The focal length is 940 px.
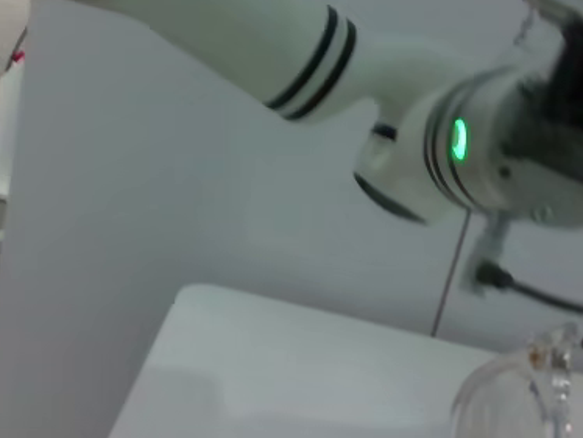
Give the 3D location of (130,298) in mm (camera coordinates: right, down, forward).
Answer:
(-133, 65, 780)

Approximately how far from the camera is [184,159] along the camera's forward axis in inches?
28.72

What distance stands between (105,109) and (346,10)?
200 mm

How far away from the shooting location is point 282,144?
2.354 feet

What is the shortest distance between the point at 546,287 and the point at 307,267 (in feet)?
0.621

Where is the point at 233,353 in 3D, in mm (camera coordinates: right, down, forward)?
(-40, 92, 653)

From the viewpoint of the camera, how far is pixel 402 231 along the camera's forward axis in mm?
737

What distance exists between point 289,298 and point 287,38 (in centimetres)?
37.3

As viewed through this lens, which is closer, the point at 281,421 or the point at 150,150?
the point at 281,421

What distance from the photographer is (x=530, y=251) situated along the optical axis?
29.20 inches

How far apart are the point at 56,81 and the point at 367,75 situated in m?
0.352

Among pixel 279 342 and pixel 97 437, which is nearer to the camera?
pixel 279 342

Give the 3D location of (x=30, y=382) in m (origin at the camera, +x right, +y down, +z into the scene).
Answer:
(-0.224, 0.140, 0.820)

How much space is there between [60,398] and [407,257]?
0.325 metres

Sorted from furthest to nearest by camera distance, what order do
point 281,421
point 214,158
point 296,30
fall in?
1. point 214,158
2. point 281,421
3. point 296,30

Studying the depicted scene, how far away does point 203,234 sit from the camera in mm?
752

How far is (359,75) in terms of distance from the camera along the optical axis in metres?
0.440

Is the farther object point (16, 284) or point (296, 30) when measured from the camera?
point (16, 284)

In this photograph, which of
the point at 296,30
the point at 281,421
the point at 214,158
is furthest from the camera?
the point at 214,158

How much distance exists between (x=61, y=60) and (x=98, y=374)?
0.272 meters

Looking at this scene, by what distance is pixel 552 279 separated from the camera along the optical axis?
75.0 centimetres

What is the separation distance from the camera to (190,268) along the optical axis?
2.506 feet

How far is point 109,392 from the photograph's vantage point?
815 mm
